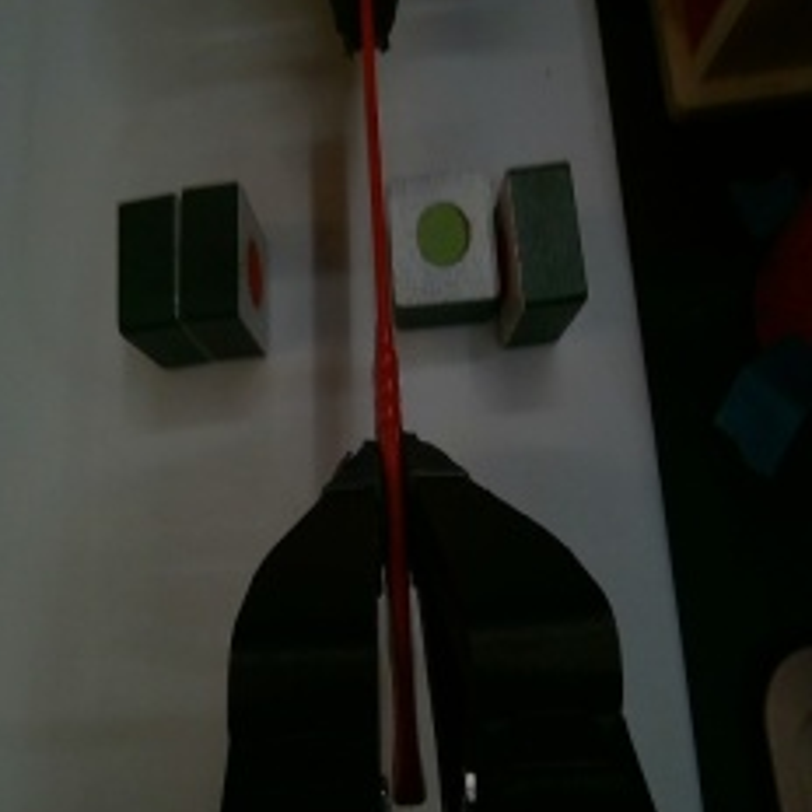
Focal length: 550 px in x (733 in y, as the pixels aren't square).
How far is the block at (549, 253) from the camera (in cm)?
19.7
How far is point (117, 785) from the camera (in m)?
0.20
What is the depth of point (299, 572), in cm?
8.4
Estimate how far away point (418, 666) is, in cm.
19.1
